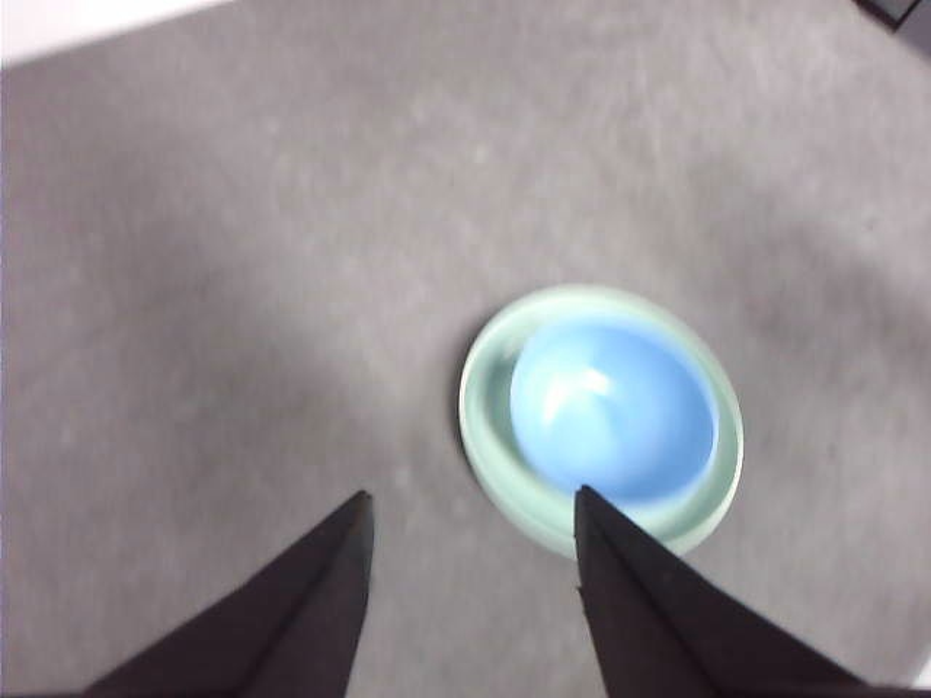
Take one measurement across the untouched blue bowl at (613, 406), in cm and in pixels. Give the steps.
Physical span ≈ 13.7 cm
Opposite edges: (511, 395), (716, 426)
Apparent span = √((716 - 511)² + (426 - 395)²) = 207 px
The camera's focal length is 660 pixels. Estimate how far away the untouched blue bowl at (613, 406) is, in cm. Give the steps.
Distance from the camera = focal length · physical span / apparent span = 660 · 13.7 / 207 = 43.7 cm
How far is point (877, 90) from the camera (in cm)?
74.0
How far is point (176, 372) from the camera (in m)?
0.445
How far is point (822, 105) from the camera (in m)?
0.709
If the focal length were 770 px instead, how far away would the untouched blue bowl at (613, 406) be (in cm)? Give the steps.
Distance from the camera = focal length · physical span / apparent span = 770 · 13.7 / 207 = 51.0 cm
